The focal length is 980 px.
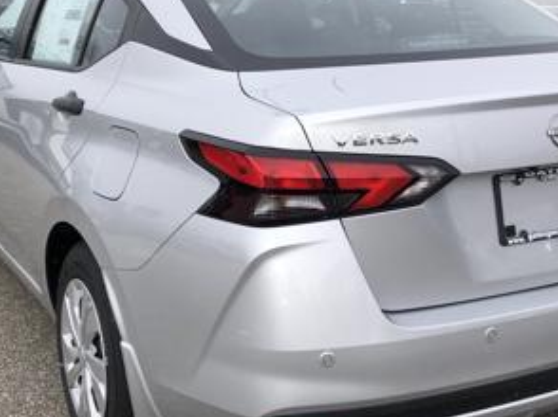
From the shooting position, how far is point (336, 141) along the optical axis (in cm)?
217

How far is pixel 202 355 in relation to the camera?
2334mm

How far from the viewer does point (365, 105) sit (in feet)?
7.39

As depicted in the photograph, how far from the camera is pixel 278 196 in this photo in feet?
7.15

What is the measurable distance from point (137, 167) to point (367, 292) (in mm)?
727

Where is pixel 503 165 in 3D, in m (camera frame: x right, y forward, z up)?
(0.53, 2.28, 0.10)

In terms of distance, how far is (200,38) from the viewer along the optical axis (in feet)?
8.72

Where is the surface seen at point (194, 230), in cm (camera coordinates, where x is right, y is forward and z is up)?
(-20, 230, -5)

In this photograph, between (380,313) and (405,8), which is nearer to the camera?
(380,313)

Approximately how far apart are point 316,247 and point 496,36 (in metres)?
1.16

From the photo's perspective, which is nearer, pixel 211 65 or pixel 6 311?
pixel 211 65

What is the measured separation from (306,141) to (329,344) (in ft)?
1.48

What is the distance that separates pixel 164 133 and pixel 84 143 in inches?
19.5

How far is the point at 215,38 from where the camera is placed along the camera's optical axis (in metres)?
2.65

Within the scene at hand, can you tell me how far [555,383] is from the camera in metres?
2.39

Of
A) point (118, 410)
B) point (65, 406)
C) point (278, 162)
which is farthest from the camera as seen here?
point (65, 406)

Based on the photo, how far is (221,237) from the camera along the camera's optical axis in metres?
2.24

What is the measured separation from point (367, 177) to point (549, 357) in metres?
0.65

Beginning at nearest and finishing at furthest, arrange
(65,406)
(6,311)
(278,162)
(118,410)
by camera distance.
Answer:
(278,162) < (118,410) < (65,406) < (6,311)

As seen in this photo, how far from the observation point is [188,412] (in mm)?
2424

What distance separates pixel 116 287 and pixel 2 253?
1477 mm

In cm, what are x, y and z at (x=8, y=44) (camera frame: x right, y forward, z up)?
(-106, 387, 65)

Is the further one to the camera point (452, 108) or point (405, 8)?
point (405, 8)
